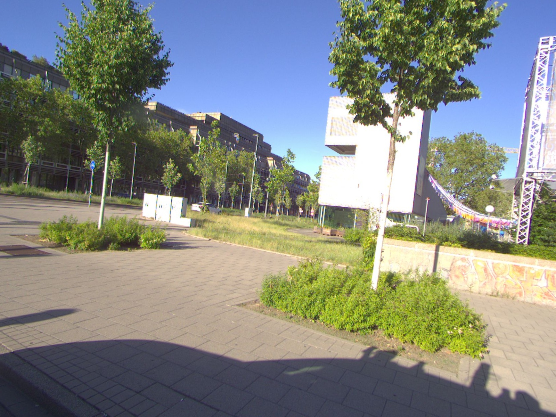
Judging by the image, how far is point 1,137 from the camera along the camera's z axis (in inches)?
1930

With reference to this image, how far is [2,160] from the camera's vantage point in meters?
57.7

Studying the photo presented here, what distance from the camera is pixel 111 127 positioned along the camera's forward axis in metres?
8.94

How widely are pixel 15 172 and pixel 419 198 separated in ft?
224

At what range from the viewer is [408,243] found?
337 inches

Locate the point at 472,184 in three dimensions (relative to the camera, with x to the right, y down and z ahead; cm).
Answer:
(3766, -449, 6555)

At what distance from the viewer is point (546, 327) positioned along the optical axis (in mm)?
5377

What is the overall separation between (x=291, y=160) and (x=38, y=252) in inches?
1269

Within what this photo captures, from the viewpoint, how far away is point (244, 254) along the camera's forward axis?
31.0 ft

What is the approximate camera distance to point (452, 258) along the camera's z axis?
8.01 metres

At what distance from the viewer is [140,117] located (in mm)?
9122

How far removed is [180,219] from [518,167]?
696 inches

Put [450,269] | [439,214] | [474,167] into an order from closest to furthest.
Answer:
[450,269] → [439,214] → [474,167]

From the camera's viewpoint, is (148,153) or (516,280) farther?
(148,153)

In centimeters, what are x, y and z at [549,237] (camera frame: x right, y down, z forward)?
(1080, 109, 1332)

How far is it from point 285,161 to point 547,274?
1258 inches

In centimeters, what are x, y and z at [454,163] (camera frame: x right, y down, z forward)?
(3366, -821, 6498)

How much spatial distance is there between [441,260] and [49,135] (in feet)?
185

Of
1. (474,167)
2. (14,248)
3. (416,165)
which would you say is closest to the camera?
(14,248)

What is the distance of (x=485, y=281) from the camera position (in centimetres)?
765

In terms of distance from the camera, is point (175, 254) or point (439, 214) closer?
point (175, 254)

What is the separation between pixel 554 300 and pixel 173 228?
45.5 ft

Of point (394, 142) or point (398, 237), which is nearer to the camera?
point (394, 142)
